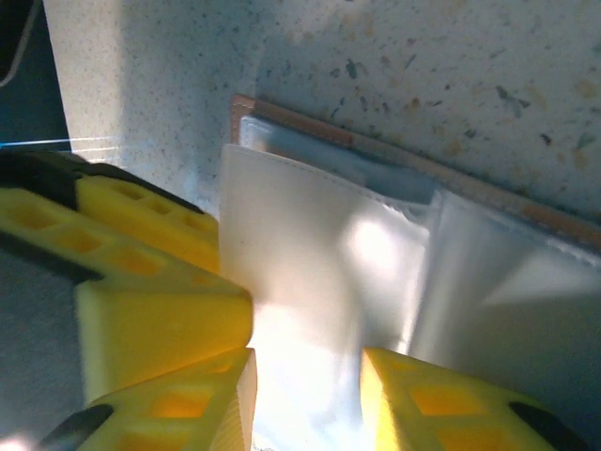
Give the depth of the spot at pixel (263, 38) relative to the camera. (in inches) 5 inches.
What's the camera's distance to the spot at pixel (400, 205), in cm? 8 centimetres.
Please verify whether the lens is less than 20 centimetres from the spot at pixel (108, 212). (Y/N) Y.
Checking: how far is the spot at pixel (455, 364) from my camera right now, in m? 0.08 metres.
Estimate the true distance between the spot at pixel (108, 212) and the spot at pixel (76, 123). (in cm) 42 centimetres.
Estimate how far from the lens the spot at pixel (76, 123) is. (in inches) 17 inches.
